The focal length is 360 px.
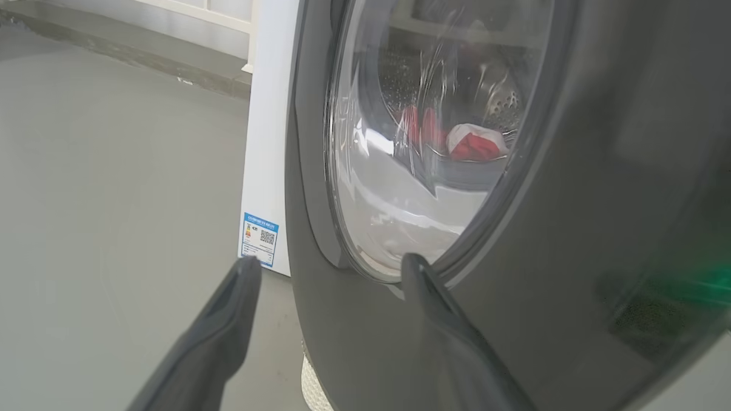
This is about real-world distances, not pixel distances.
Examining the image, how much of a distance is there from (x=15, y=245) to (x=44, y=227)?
62mm

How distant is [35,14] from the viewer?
1.287m

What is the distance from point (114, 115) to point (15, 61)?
21.04 inches

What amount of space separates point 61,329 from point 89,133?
64.7 cm

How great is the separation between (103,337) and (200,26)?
4.180 feet

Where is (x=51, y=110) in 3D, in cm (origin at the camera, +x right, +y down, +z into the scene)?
(-90.4, -28.0, 96.6)

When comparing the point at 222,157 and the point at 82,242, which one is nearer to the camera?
the point at 82,242

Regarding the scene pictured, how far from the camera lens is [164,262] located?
0.653 m

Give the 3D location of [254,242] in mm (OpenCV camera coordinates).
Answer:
(-205, 71, 658)

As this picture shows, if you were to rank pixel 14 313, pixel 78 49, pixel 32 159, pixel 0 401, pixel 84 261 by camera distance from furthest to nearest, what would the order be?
pixel 78 49 > pixel 32 159 > pixel 84 261 > pixel 14 313 > pixel 0 401

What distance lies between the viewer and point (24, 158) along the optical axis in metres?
0.773

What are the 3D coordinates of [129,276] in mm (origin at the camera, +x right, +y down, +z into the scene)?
(-425, 129, 606)

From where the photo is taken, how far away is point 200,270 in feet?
2.178

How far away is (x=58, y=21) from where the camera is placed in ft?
4.220

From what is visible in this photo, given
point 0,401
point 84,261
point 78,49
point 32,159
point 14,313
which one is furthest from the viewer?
point 78,49

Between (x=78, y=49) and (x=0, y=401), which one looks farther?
(x=78, y=49)

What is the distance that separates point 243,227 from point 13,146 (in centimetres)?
67.6

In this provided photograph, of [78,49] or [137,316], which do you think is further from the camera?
[78,49]

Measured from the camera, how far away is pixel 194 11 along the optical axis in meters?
1.289

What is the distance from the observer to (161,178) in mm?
852

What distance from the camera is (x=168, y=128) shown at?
105.0 centimetres

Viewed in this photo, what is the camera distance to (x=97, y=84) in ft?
3.825

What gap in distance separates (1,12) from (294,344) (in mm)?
1740
